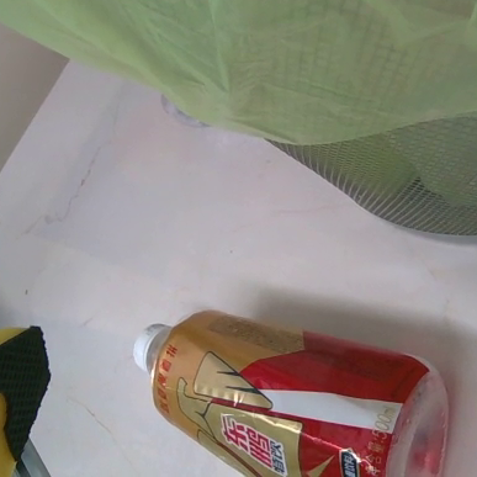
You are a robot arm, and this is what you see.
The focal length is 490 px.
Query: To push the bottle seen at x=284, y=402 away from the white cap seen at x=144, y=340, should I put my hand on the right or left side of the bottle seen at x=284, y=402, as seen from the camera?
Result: left
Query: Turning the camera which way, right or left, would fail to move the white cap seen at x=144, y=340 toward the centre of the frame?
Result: right
